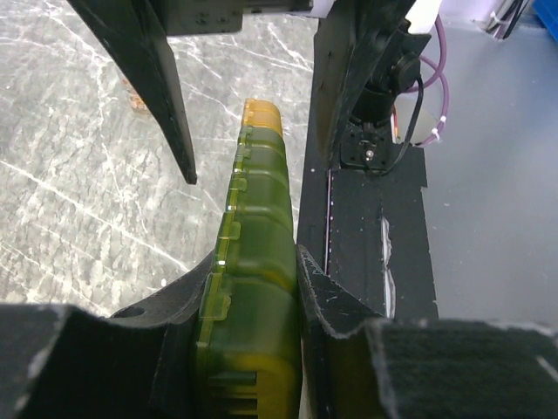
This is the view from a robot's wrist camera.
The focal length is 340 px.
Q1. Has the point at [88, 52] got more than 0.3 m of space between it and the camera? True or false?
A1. True

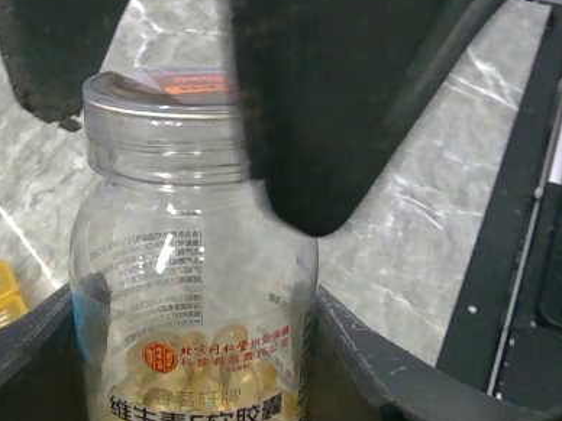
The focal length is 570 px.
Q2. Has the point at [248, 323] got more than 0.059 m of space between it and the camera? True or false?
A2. True

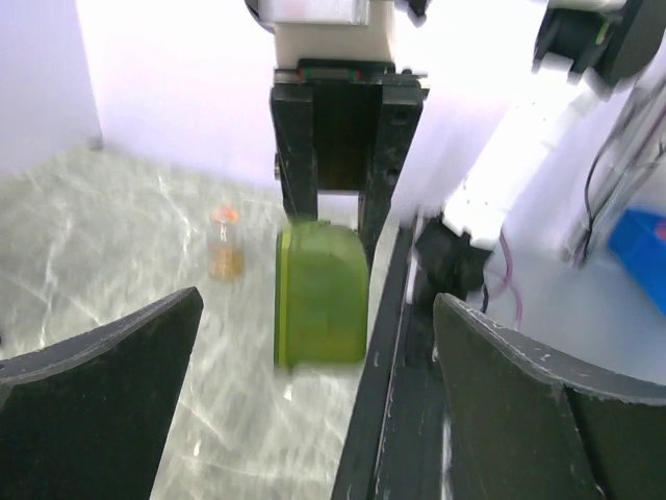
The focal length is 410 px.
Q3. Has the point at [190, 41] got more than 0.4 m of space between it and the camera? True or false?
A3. True

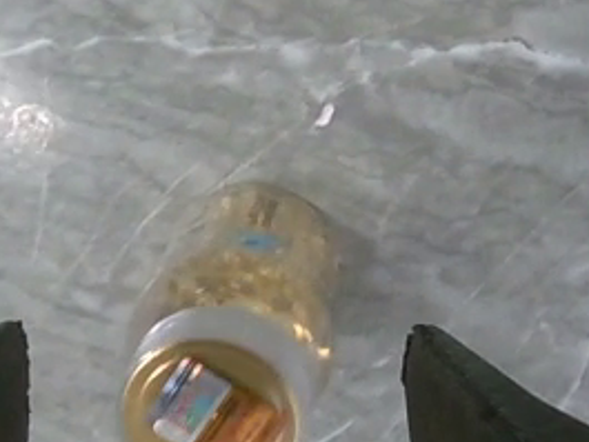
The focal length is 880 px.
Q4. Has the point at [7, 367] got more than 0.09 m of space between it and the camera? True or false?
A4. True

